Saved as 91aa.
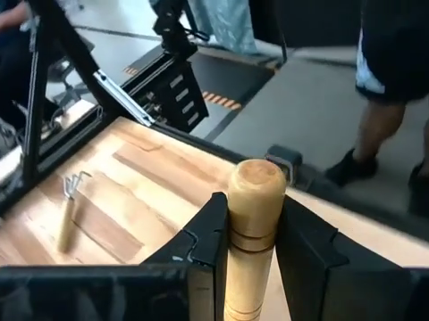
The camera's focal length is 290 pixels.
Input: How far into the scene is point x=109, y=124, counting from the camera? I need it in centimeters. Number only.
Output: 68
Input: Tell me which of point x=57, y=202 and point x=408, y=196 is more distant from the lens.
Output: point x=408, y=196
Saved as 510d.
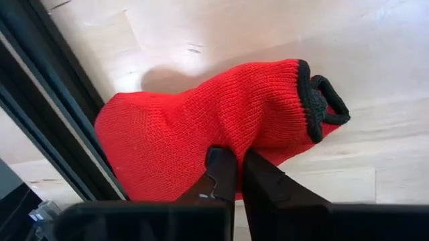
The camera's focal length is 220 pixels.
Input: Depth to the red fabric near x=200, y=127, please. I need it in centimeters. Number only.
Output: 11
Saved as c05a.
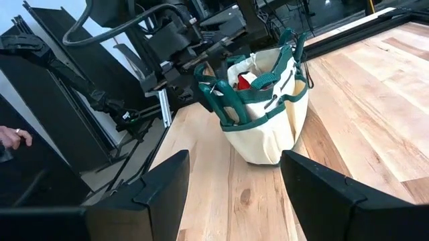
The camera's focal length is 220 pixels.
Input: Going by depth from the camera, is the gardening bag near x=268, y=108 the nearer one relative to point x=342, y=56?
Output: Yes.
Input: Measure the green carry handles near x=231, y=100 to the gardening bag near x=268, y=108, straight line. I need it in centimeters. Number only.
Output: 5
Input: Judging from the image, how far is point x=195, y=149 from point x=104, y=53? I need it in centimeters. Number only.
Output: 290
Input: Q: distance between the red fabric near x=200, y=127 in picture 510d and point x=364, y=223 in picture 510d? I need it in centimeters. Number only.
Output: 8
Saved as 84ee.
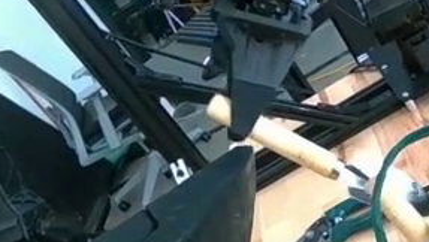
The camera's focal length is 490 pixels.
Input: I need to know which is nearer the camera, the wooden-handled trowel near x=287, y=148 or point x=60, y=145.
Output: wooden-handled trowel near x=287, y=148
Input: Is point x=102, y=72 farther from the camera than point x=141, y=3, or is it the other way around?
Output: point x=141, y=3
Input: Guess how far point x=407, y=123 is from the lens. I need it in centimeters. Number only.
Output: 62
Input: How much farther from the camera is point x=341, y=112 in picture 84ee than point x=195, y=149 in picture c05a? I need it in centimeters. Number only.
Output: 17
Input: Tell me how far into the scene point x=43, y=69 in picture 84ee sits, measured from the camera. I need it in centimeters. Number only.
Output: 318
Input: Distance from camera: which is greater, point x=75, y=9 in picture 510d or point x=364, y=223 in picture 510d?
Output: point x=75, y=9 in picture 510d
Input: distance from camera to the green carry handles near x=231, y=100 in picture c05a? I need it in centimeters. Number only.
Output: 30
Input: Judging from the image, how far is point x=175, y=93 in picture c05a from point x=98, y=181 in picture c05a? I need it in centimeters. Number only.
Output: 215
